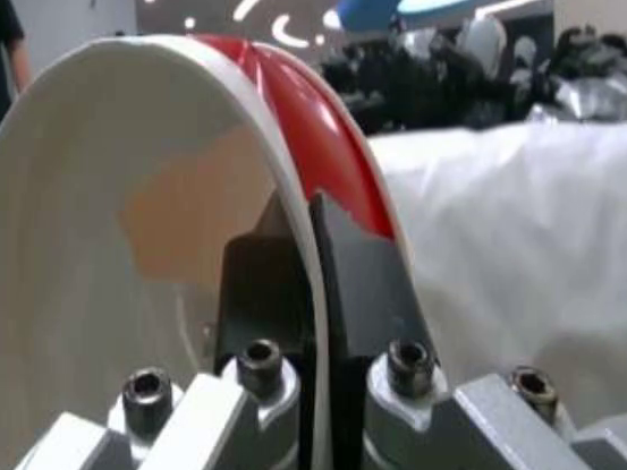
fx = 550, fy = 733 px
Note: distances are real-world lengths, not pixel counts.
Question: What's the distance between the point at (442, 297) and the point at (144, 63)? Round it.
Answer: About 16 centimeters

Question: Compute the depth of the point at (442, 297) in camera coordinates. Round it.
Answer: About 26 centimeters

Question: Let me check the distance from the point at (589, 372) to the point at (48, 108). Round it.
Answer: About 23 centimeters

Question: How much more distant than the point at (144, 63) is the point at (589, 372)? Round it.
Answer: About 9 centimeters

Question: How far is the point at (43, 92) from where the picture was taken? Round it.
Answer: About 15 centimeters

Question: Are the camera and the point at (24, 179) less than 22 centimeters apart? True or false?
Answer: True

Question: What depth does the camera see the point at (48, 108) at? Round it.
Answer: About 16 centimeters

